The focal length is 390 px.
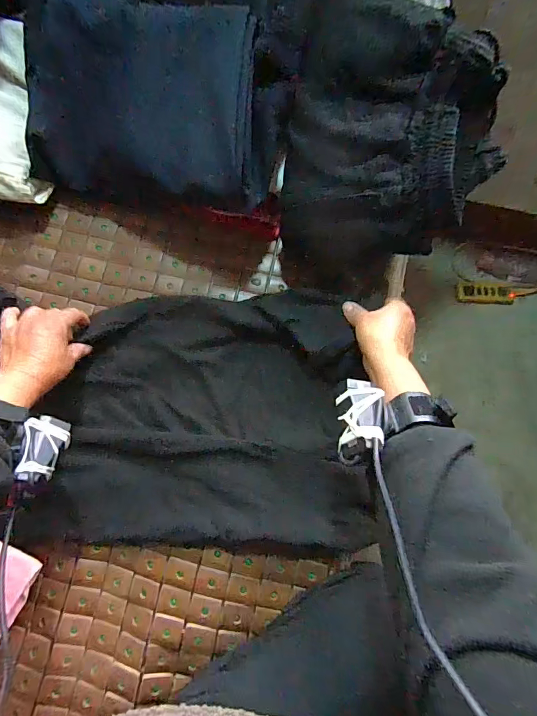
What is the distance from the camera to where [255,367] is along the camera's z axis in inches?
19.99

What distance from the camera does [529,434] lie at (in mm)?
1318

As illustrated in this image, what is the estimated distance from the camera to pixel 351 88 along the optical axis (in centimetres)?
43.4

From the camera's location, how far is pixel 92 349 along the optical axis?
49.9cm

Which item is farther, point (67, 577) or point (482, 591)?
point (67, 577)

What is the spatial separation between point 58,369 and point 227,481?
236 mm

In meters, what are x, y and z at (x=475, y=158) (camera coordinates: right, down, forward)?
(0.232, -0.224, 0.448)

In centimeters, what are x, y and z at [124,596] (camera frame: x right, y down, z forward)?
(-17.5, 28.9, 47.5)

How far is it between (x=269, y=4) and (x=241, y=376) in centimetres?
42.2

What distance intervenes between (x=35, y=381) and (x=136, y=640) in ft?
1.057

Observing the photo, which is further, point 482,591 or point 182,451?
point 182,451

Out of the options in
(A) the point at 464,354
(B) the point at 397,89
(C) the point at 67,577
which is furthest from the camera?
(A) the point at 464,354

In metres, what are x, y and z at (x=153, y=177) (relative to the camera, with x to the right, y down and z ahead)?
(-0.160, -0.250, 0.536)

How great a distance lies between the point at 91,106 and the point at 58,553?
1.882ft

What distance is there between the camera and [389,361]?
15.37 inches

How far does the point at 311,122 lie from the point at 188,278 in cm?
24.4

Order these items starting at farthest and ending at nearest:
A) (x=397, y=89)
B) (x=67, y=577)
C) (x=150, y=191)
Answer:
(x=150, y=191) → (x=67, y=577) → (x=397, y=89)

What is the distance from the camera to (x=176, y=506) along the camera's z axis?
1.588ft

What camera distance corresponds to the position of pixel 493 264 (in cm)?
123.7

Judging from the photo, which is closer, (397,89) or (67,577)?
(397,89)

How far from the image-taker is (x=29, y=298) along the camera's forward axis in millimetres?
521

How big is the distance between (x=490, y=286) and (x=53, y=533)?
130.6cm

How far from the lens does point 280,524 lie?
0.479 m
